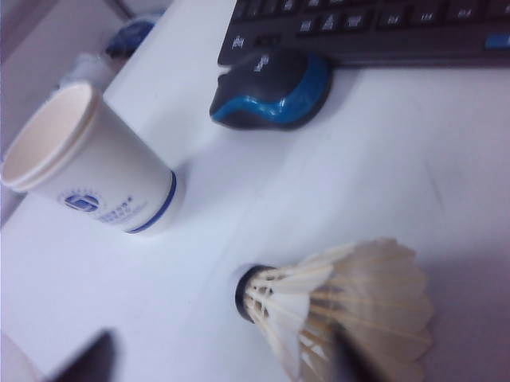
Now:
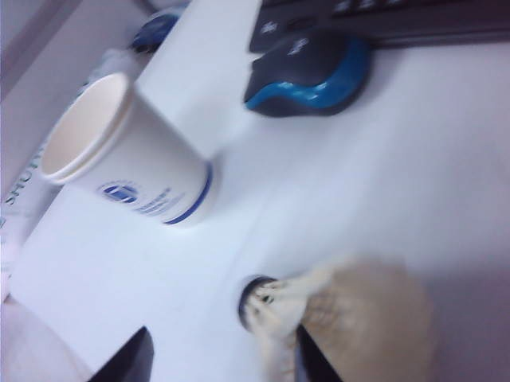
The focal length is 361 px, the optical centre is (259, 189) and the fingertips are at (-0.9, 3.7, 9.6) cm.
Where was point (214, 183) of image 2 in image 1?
[178, 192]
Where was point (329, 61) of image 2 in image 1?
[290, 79]
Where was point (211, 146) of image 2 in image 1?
[177, 156]
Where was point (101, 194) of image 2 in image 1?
[62, 203]
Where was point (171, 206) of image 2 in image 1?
[134, 215]
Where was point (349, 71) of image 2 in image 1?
[309, 89]
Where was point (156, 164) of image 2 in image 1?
[118, 173]
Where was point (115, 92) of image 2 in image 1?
[80, 103]
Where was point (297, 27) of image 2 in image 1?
[263, 44]
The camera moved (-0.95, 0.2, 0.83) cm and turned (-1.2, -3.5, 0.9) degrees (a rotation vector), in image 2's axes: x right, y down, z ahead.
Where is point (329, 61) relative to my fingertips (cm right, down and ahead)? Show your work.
In image 1: (290, 79)
Lens distortion: small
Without the rotation = (290, 79) rotated by (1.2, 3.5, -0.9) degrees = (311, 69)
Shift in x = 311 − 329 = -18 px
Pixels from centre = 311 − 259 = 52 px
Depth = (focal length × move right − pixels from centre × move ahead) ÷ shift = (361 × (-0.95) − 52 × 0.83) ÷ (-18) = (-342.95 − 43.16) ÷ (-18) = -386.11 ÷ (-18) = 21.5 cm
Right of the camera = (x − centre x) × depth ÷ focal length = (329 − 259) × 21.5 ÷ 361 = 4.2 cm
Down from the camera = (y − centre y) × depth ÷ focal length = (61 − 189) × 21.5 ÷ 361 = -7.6 cm
From the fingertips = (right, down, depth) − fingertips = (4.2, -7.6, 21.5) − (-0.9, 3.7, 9.6) = (5.1, -11.3, 11.9) cm
Between the fingers? no
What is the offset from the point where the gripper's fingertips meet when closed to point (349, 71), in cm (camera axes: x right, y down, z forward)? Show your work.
In image 1: (309, 89)
Lens distortion: small
Without the rotation = (309, 89) rotated by (1.2, 3.5, -0.9) degrees = (330, 79)
Shift in x = 330 − 349 = -19 px
Pixels from centre = 330 − 259 = 71 px
Depth = (focal length × move right − pixels from centre × move ahead) ÷ shift = (361 × (-0.95) − 71 × 0.83) ÷ (-19) = (-342.95 − 58.93) ÷ (-19) = -401.88 ÷ (-19) = 21.2 cm
Right of the camera = (x − centre x) × depth ÷ focal length = (349 − 259) × 21.2 ÷ 361 = 5.3 cm
Down from the camera = (y − centre y) × depth ÷ focal length = (71 − 189) × 21.2 ÷ 361 = -6.9 cm
From the fingertips = (right, down, depth) − fingertips = (5.3, -6.9, 21.2) − (-0.9, 3.7, 9.6) = (6.2, -10.6, 11.6) cm
Between the fingers? no
